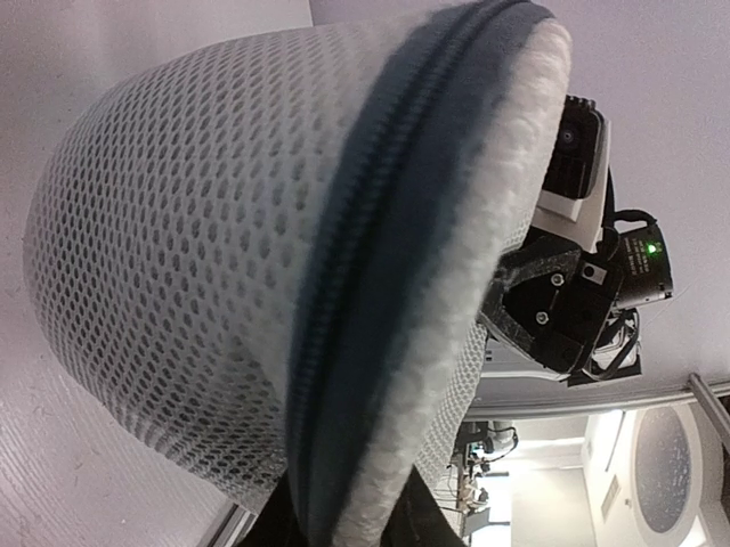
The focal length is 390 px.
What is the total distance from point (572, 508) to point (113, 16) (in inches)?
215.97

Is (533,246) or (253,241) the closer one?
(253,241)

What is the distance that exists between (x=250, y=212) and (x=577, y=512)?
5.42m

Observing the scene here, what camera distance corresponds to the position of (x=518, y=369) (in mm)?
564

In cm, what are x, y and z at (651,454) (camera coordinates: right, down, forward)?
(263.6, 166.2, 249.3)

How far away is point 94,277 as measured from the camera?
0.08m

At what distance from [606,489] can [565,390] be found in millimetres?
4325

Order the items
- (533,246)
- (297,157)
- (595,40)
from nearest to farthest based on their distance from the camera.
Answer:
(297,157)
(533,246)
(595,40)

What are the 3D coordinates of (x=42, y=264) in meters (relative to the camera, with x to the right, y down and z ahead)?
(-0.087, -0.001, 0.084)

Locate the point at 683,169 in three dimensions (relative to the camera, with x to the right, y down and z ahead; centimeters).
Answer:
(59.3, -17.8, 51.5)

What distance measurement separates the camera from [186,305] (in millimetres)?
67

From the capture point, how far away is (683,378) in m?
0.64

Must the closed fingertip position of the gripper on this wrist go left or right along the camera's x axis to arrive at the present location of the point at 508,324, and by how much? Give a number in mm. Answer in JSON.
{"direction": "right", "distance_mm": 73}

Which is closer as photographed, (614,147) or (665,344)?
(614,147)

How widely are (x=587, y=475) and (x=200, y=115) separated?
17.921 feet

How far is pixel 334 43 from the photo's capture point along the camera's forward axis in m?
0.06

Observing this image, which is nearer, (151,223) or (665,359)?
(151,223)

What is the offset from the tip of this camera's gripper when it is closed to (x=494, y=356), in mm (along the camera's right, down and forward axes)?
(207, 79, 454)

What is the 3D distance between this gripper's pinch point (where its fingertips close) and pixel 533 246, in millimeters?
133

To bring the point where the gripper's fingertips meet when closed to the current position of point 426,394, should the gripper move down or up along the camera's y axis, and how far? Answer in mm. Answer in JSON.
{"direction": "up", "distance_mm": 35}

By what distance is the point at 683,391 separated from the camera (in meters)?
0.63

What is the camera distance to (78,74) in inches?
7.11

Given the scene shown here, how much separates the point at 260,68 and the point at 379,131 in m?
0.03

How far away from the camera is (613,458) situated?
3421 millimetres

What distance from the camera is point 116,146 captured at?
0.245ft

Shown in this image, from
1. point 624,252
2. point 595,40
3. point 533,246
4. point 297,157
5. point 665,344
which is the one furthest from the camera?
point 665,344

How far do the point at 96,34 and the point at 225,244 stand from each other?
0.821 feet
